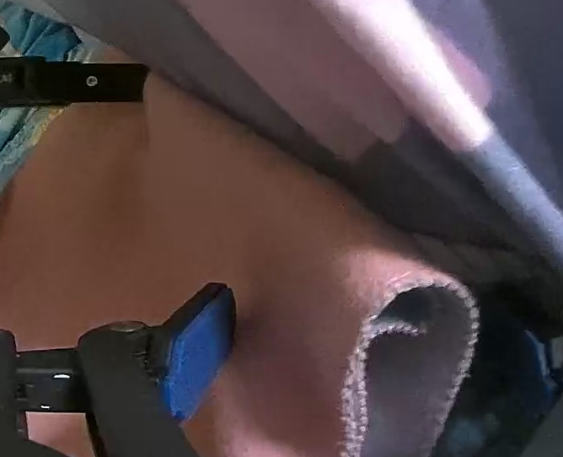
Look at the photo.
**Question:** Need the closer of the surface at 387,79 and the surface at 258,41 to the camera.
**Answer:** the surface at 387,79

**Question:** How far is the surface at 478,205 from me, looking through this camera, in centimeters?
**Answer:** about 10.3 cm

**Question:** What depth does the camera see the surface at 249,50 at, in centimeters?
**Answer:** about 11.3 cm

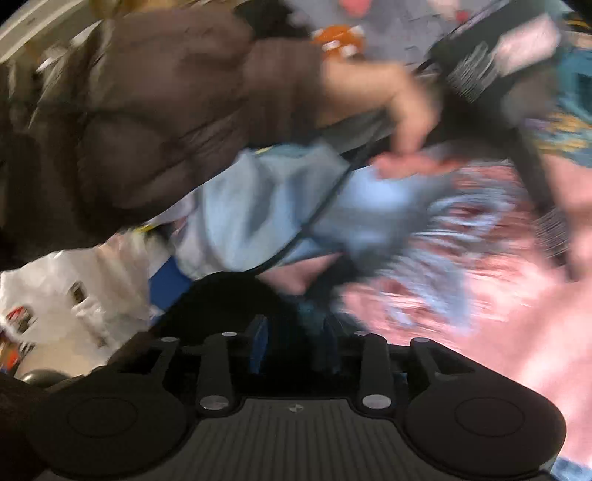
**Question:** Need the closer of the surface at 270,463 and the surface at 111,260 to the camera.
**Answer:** the surface at 270,463

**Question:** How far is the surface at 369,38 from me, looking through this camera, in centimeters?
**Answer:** about 61.4 cm

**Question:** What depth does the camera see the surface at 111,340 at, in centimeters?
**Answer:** about 42.2 cm

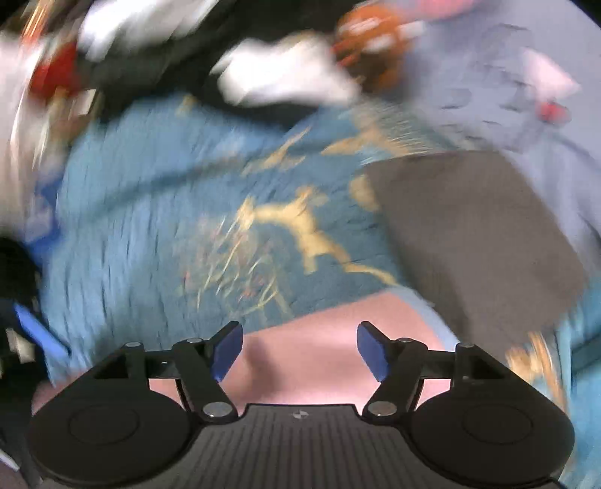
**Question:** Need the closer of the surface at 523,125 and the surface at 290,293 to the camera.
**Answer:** the surface at 290,293

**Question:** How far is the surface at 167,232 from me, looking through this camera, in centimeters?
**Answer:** about 29.1 cm

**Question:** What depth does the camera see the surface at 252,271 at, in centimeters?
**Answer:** about 27.0 cm

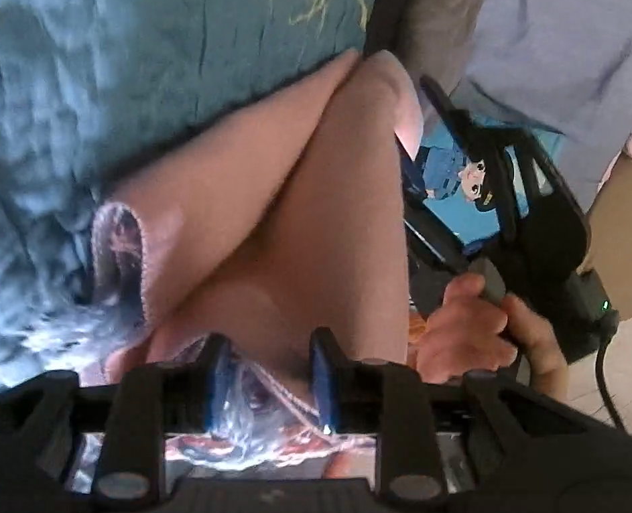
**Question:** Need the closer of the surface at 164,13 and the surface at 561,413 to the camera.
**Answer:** the surface at 561,413

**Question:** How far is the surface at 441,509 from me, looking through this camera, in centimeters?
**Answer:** about 6.1 cm

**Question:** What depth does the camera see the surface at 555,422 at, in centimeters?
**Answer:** about 7.9 cm

